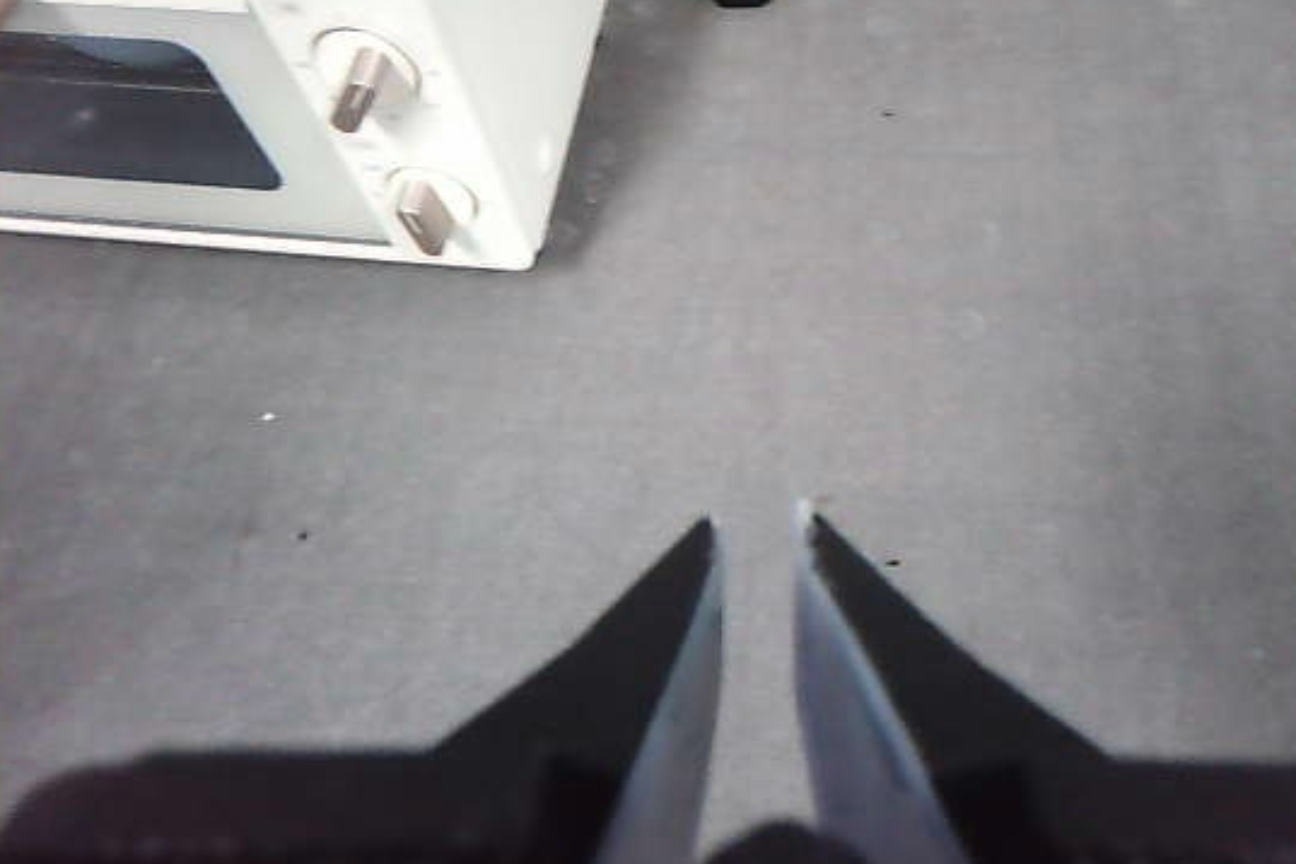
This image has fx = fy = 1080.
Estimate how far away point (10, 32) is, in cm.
39.5
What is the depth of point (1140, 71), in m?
0.58
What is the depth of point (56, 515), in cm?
47.1
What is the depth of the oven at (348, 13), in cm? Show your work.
Real size: about 25.1 cm
Edges: (18, 13), (602, 13)
Size in the image = 602 - 18 = 584 px
Depth = focal length * real size / size in the image = 1080 * 25.1 / 584 = 46.4 cm
